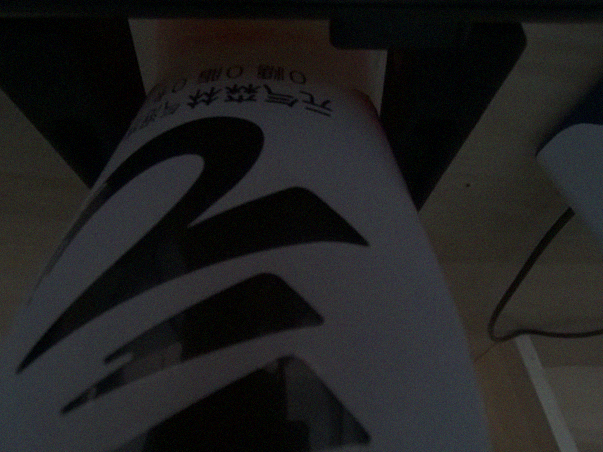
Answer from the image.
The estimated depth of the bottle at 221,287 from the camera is 0.050 metres.
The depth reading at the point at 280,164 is 0.064 metres.
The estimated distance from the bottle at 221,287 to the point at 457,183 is 0.214 metres.
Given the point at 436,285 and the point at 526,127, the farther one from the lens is the point at 526,127.
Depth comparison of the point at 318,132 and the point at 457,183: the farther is the point at 457,183.
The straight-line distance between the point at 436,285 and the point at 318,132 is 0.032 metres.
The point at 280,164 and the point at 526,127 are 0.190 metres apart.
